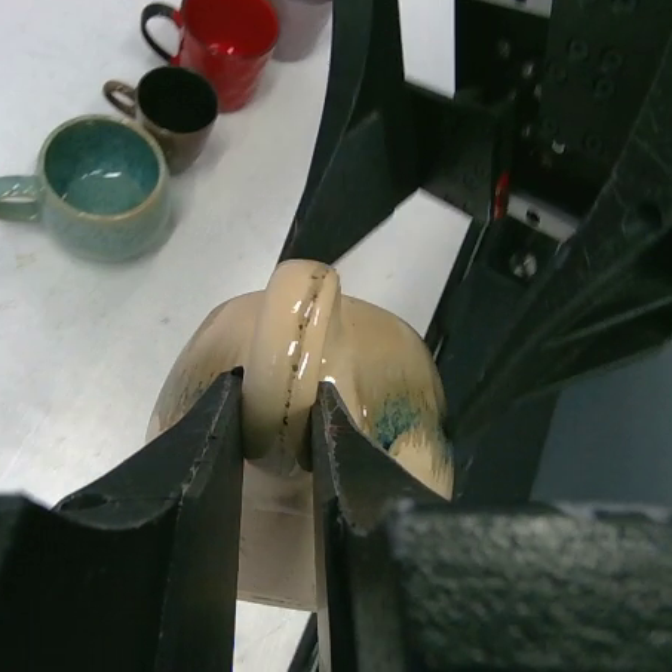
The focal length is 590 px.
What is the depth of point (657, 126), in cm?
13.4
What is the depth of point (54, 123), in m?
0.53
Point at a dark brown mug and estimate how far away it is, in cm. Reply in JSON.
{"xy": [174, 101], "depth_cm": 49.5}
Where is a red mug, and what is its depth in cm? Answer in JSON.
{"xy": [227, 20], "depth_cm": 55.4}
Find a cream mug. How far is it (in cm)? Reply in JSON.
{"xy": [295, 334], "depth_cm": 13.3}
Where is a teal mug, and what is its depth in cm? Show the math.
Pixel: (95, 190)
Endpoints: (61, 240), (115, 118)
Size in pixels = √((115 − 61)² + (240 − 118)²) = 133 px
Physical size ≈ 10.5 cm
Depth = focal length × physical size ÷ size in pixels = 590 × 10.5 ÷ 133 = 46.6 cm
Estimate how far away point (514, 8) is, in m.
0.17
